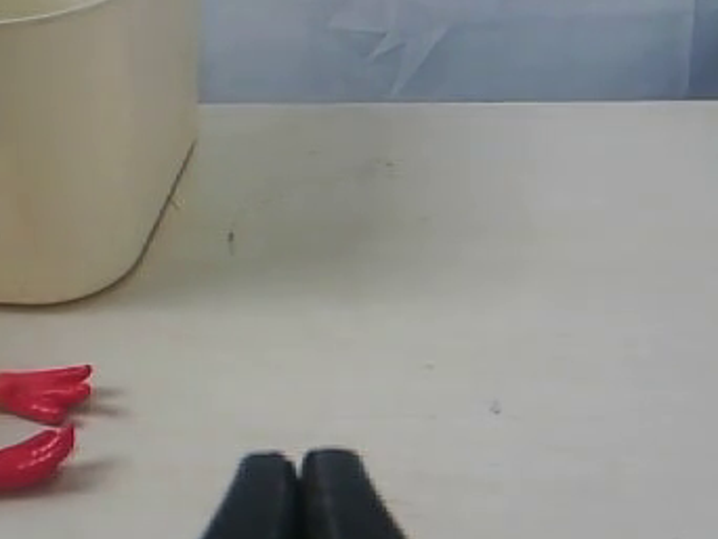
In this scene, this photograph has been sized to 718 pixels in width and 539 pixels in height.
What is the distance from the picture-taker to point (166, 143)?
0.554m

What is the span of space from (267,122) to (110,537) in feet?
1.177

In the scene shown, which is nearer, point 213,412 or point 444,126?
point 213,412

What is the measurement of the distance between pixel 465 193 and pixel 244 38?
285 mm

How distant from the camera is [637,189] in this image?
1.925 feet

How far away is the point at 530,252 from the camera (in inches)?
20.80

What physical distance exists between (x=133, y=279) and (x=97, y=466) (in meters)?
0.134

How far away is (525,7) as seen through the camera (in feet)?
2.487

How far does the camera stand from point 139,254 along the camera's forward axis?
0.524m

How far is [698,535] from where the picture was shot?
1.209 ft

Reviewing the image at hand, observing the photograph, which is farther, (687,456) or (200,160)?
(200,160)

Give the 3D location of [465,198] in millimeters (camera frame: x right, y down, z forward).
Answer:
(59, -40, 578)

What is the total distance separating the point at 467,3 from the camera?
0.759 m

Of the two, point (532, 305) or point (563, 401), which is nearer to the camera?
point (563, 401)

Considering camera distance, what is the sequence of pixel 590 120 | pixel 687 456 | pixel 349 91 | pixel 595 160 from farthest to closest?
pixel 349 91
pixel 590 120
pixel 595 160
pixel 687 456

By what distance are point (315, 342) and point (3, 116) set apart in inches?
6.51

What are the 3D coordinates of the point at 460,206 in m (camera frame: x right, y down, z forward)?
(0.056, -0.035, 0.571)

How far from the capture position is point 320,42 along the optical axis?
783 millimetres

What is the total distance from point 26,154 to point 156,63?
10.1cm

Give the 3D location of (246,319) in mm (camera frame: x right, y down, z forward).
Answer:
(-52, 23, 478)

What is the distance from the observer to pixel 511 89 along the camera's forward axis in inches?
31.21

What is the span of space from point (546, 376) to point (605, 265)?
0.324ft

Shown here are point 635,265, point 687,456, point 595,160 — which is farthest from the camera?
point 595,160
